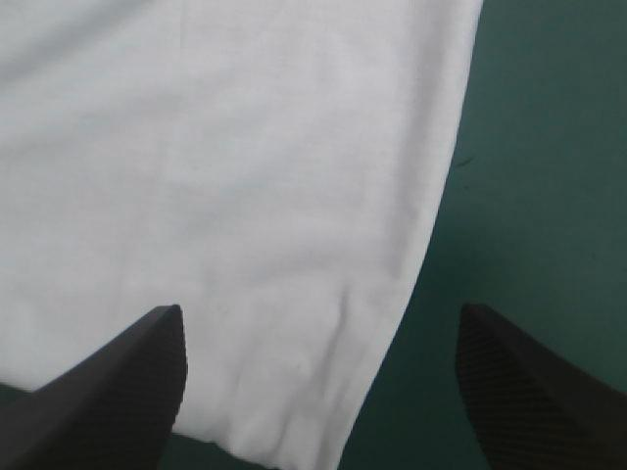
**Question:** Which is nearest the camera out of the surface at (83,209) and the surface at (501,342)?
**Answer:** surface at (501,342)

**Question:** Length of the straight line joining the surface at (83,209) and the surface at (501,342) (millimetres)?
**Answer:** 204

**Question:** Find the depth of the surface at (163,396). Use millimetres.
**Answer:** 107

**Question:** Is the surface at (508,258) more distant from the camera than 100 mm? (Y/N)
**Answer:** Y.

